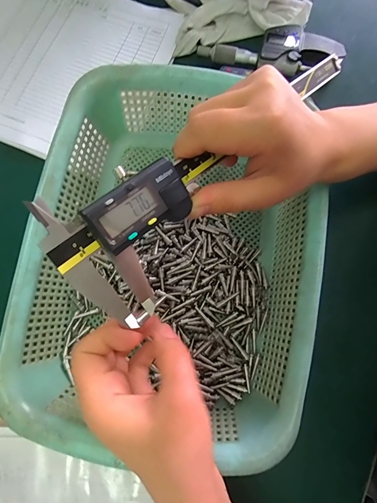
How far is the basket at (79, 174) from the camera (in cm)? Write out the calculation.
Endpoints: (121, 65), (121, 469)
True size ~ 34.0 cm
Size in the image = 469 - 65 = 404 px
Focal length ~ 300 px
Distance from the camera = focal length * true size / size in the image = 300 * 34.0 / 404 = 25.2 cm
